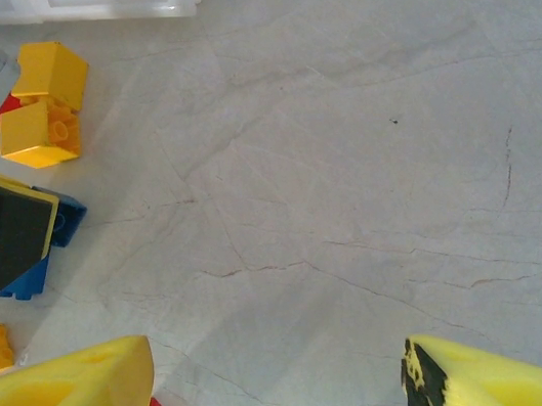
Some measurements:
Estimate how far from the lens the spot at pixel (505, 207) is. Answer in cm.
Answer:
21.5 cm.
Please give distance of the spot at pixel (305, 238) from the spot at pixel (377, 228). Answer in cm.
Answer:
4.2 cm.
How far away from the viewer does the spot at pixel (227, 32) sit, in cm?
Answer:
27.7 cm.
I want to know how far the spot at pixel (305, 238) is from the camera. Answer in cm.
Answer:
23.8 cm.
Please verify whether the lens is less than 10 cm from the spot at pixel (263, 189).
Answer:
No.
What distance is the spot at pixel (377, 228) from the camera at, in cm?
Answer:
23.0 cm.
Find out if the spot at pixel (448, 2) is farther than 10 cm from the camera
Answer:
Yes.
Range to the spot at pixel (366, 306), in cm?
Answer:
22.4 cm.
